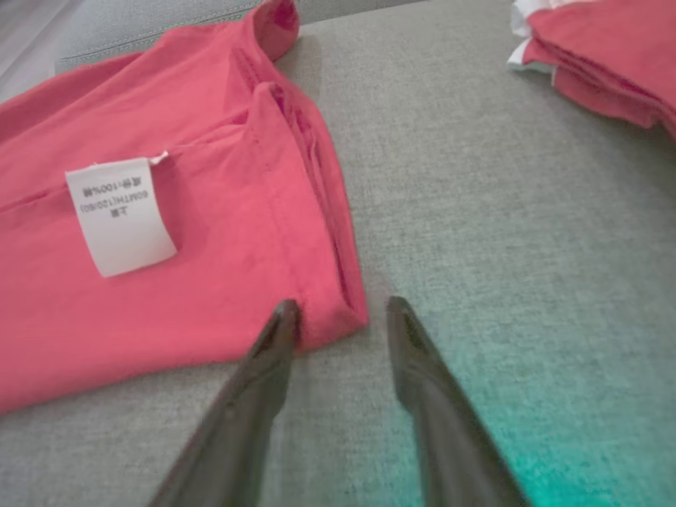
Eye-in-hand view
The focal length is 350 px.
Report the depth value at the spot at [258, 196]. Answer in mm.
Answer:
approximately 128 millimeters
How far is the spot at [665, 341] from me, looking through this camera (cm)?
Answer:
approximately 8.5 centimeters
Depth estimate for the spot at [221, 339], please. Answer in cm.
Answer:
approximately 10.1 centimeters
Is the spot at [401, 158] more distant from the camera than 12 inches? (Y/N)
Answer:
N
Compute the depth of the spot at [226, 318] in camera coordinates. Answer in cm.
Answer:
approximately 10.6 centimeters
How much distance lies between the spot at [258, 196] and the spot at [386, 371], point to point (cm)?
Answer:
approximately 7.7 centimeters
